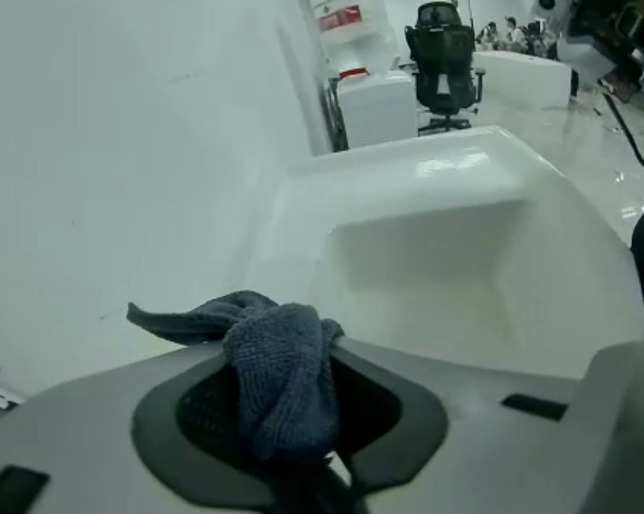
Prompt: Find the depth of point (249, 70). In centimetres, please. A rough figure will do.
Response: 40

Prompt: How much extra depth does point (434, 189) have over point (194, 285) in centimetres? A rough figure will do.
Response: 13

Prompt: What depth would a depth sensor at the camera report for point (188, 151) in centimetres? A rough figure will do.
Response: 22

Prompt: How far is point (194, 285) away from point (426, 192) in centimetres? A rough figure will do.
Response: 36

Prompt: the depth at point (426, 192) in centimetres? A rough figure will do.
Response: 35

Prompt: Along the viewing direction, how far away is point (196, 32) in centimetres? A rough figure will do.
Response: 22

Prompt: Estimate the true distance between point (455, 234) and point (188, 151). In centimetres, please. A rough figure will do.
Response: 39

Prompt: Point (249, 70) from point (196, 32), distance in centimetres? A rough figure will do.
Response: 20

